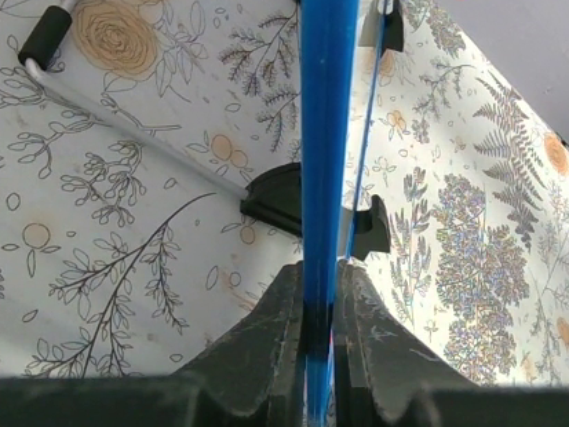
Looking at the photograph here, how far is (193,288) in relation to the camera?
0.796 ft

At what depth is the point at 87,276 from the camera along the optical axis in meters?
0.217

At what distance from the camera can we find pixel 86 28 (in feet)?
0.819

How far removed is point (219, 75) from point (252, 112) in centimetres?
2.4

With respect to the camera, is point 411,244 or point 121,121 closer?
point 121,121

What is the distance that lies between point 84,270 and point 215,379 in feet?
0.501

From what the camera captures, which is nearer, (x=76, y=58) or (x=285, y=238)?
(x=76, y=58)

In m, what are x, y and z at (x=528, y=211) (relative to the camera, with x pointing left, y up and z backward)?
(-0.191, 0.001, -0.448)

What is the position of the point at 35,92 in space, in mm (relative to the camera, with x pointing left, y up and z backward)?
(92, 45, -227)

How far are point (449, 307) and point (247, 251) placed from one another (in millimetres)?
145

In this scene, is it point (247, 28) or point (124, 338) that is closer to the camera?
point (124, 338)

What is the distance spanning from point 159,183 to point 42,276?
61 mm

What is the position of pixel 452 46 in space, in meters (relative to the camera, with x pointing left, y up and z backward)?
(-0.133, 0.132, -0.456)

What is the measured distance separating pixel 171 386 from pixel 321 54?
4.1 cm

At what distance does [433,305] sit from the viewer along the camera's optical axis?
336 mm

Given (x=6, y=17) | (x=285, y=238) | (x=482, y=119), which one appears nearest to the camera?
(x=6, y=17)

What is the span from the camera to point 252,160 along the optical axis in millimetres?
285

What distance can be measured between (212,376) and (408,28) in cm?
38.9

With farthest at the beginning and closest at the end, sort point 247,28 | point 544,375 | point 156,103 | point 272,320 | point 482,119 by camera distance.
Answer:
point 482,119 > point 544,375 > point 247,28 > point 156,103 > point 272,320

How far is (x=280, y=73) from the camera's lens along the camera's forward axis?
1.039 ft

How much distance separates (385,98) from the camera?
0.372 m

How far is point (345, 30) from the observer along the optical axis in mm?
62

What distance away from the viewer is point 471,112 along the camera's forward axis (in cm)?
44.1
